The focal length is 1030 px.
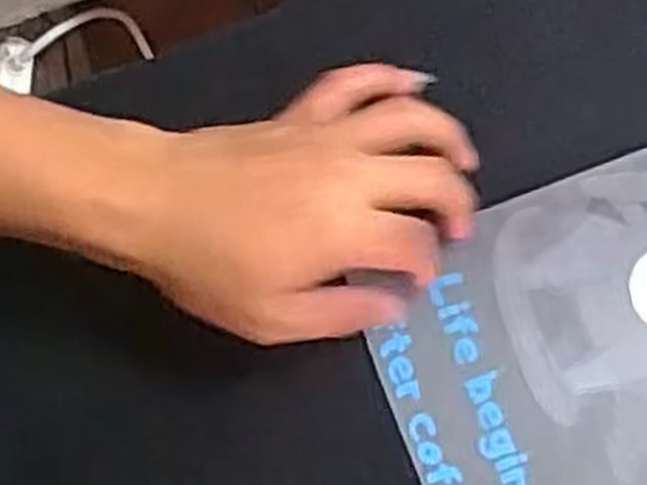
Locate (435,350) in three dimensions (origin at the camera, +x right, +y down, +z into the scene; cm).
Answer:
(5.1, 4.8, 47.2)

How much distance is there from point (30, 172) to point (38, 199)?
11 mm

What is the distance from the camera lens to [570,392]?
47.2 centimetres

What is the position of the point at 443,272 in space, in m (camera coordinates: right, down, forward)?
(0.055, 0.013, 0.476)

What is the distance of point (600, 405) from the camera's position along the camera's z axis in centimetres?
47.1

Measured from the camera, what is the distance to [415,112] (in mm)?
435

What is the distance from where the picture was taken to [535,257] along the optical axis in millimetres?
481

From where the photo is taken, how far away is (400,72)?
45.7 centimetres

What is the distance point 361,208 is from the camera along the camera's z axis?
1.360ft

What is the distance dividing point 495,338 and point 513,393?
0.026 m

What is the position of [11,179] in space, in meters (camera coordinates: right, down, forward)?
(-0.118, -0.025, 0.393)

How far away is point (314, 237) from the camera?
410mm

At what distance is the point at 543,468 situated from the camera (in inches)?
18.30

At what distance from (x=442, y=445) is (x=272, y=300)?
0.367 feet

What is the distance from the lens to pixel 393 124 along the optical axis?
43.2 cm

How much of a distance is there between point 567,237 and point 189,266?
183mm

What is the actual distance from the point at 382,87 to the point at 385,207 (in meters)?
0.061

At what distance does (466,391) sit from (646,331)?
0.288ft
